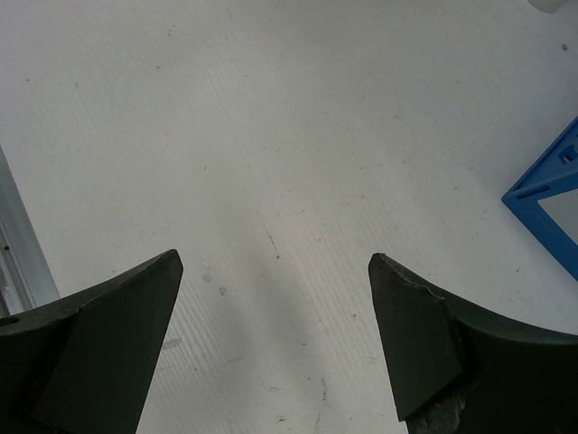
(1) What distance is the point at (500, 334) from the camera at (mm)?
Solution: approx. 67 mm
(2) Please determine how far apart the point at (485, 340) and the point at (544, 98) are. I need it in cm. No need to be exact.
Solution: approx. 34 cm
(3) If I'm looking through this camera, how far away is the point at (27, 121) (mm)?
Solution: approx. 274 mm
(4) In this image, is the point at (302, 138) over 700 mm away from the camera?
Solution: no
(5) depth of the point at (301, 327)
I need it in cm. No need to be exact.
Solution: approx. 26 cm
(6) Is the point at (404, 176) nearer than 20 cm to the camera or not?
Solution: no
